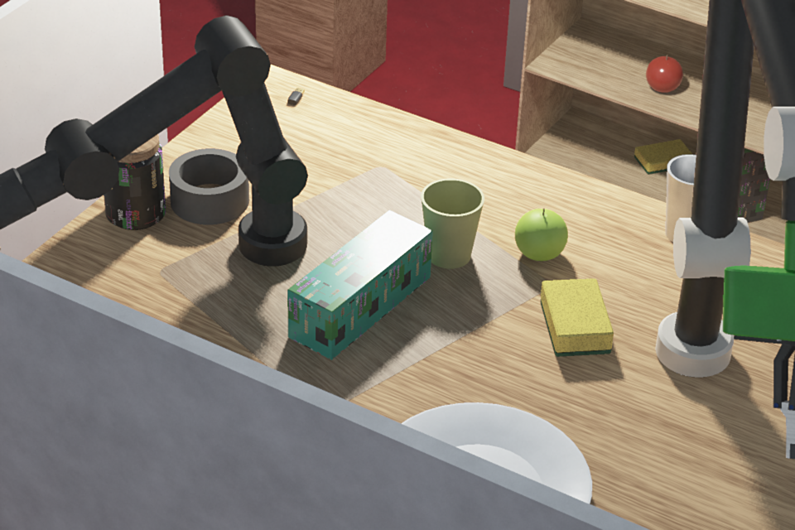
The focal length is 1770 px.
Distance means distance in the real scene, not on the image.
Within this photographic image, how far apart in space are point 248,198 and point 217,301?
0.203 meters

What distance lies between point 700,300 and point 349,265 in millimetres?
410

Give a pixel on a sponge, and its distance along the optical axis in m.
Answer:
(576, 317), 2.096 m

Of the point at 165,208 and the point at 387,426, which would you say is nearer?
the point at 387,426

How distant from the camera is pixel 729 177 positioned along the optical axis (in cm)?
194.2

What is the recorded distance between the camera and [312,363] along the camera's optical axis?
2068mm

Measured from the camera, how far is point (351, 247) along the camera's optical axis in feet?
6.958

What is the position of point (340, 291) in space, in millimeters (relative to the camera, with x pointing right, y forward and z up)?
(-66, 2056, -30)

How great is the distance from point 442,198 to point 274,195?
0.219 m

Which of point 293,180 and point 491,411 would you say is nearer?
point 491,411

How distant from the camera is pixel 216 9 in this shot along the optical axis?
13.333 ft

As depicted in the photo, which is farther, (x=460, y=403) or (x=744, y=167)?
(x=744, y=167)

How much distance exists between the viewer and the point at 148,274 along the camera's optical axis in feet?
7.177

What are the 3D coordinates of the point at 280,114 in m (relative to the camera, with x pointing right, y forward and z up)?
(-0.163, 2.473, 0.210)

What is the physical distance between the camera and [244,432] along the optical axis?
160.0cm

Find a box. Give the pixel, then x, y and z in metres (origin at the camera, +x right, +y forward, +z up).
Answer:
(358,284), at (-0.045, 2.066, -0.023)

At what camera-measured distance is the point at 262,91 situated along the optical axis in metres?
2.062

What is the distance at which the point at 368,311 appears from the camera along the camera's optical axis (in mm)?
2100

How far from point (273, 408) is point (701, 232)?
0.629 m
